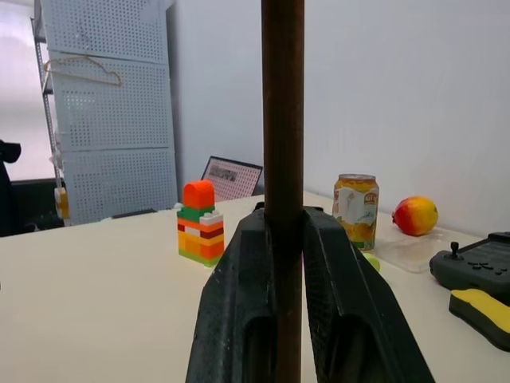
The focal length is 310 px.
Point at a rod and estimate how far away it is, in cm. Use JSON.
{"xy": [282, 15], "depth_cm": 8.0}
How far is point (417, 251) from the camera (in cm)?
48.0
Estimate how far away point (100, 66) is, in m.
1.25
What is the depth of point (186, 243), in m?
0.45
